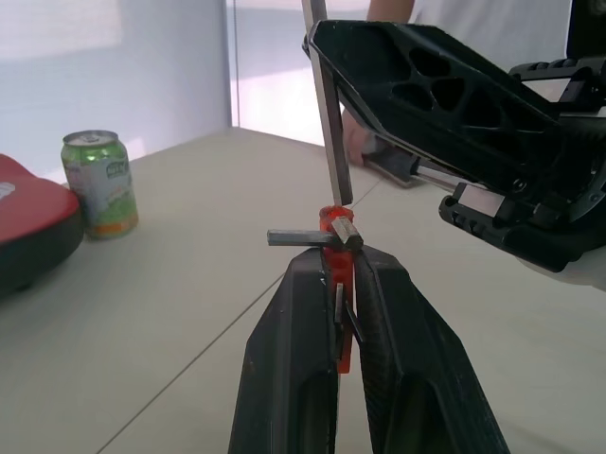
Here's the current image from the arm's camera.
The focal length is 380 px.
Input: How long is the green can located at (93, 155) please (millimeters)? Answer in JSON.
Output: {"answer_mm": 125}
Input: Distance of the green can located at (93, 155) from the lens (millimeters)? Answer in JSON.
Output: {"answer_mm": 398}
